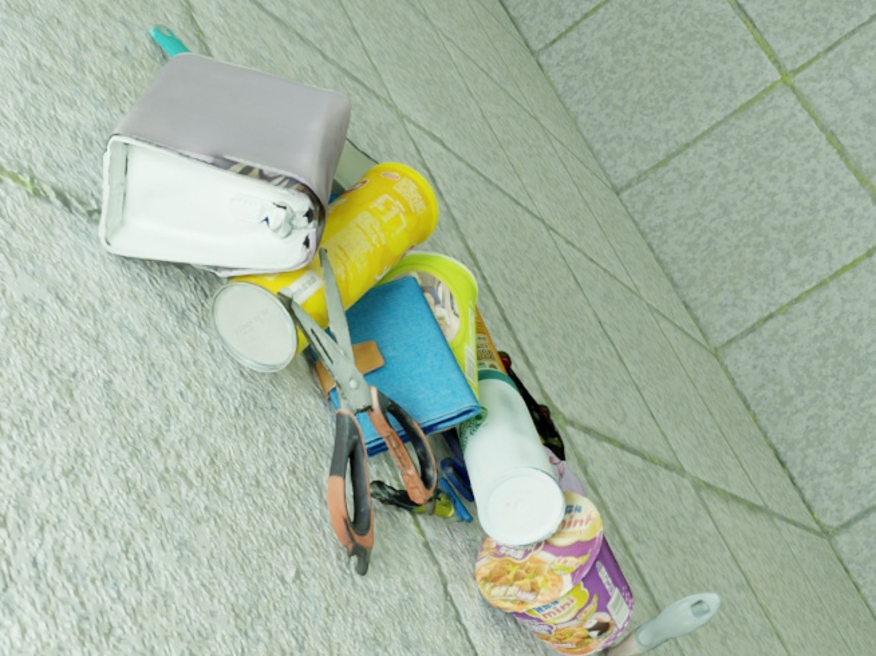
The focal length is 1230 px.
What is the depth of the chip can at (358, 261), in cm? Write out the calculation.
Edge pixels: (230, 354), (424, 177)
Actual size across the line of sight: about 19.2 cm
Size in pixels = sqrt((424 - 230)^2 + (354 - 177)^2) = 263 px
Depth = focal length * actual size / size in pixels = 1230 * 19.2 / 263 = 89.8 cm
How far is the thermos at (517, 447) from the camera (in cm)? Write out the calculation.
Edge pixels: (485, 368), (531, 544)
Actual size across the line of sight: about 15.2 cm
Size in pixels = sqrt((531 - 485)^2 + (544 - 368)^2) = 182 px
Depth = focal length * actual size / size in pixels = 1230 * 15.2 / 182 = 102.7 cm
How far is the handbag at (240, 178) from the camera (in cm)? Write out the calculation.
Edge pixels: (107, 143), (329, 200)
Actual size across the line of sight: about 16.0 cm
Size in pixels = sqrt((329 - 107)^2 + (200 - 143)^2) = 229 px
Depth = focal length * actual size / size in pixels = 1230 * 16.0 / 229 = 85.9 cm
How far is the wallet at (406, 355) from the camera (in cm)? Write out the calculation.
Edge pixels: (380, 284), (431, 434)
Actual size across the line of sight: about 12.2 cm
Size in pixels = sqrt((431 - 380)^2 + (434 - 284)^2) = 158 px
Depth = focal length * actual size / size in pixels = 1230 * 12.2 / 158 = 95.0 cm
